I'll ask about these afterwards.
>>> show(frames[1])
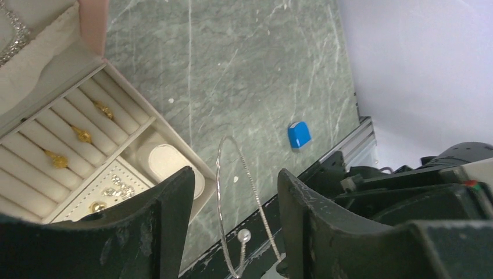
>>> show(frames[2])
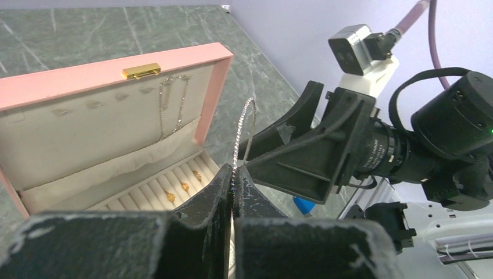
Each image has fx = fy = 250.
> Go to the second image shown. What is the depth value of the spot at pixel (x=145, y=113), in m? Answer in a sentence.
The camera is 0.280 metres from the spot at pixel (x=145, y=113).
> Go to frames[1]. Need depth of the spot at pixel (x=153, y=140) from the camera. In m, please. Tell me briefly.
Roughly 0.247 metres from the viewpoint.
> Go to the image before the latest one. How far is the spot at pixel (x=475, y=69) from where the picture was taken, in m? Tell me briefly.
Around 0.507 metres.
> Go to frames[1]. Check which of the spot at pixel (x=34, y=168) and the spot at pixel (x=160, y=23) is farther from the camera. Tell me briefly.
Looks like the spot at pixel (x=160, y=23).
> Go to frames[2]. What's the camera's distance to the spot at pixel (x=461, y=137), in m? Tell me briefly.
Somewhere near 0.211 metres.
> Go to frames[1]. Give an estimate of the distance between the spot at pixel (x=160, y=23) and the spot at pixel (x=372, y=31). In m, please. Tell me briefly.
Close to 0.527 metres.
